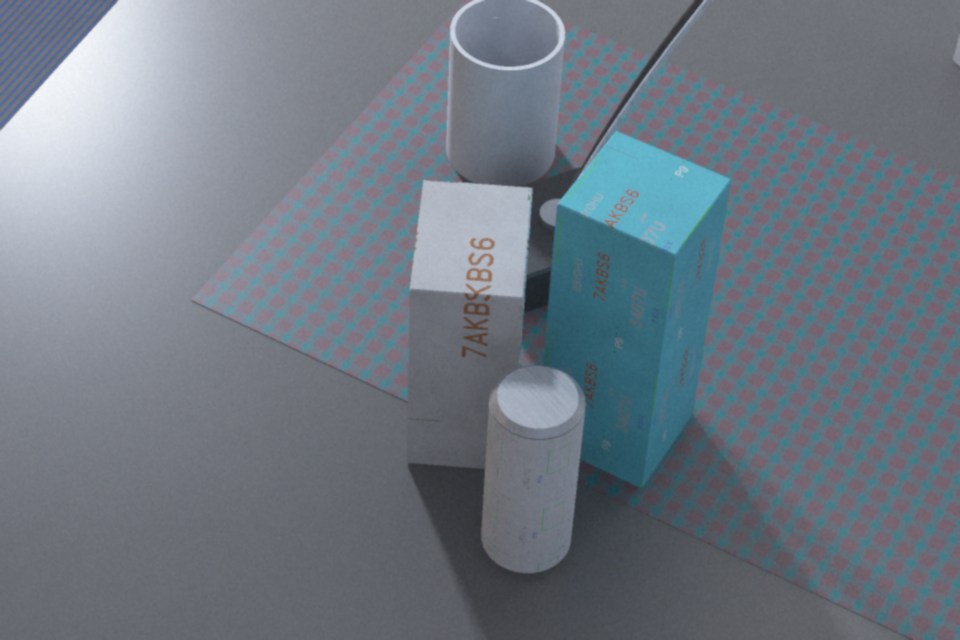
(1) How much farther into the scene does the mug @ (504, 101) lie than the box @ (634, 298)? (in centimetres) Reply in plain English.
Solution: Estimated 22 cm.
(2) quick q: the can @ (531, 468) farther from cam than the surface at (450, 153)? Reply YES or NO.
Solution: NO
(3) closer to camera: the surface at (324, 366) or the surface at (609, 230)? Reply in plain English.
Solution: The closer one is the surface at (609, 230).
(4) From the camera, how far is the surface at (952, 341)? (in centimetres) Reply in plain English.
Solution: It's 147 cm away.
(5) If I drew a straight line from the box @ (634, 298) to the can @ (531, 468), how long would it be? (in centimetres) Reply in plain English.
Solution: It's about 11 cm.
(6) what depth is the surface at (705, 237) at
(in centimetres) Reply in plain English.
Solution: Depth: 127 cm.
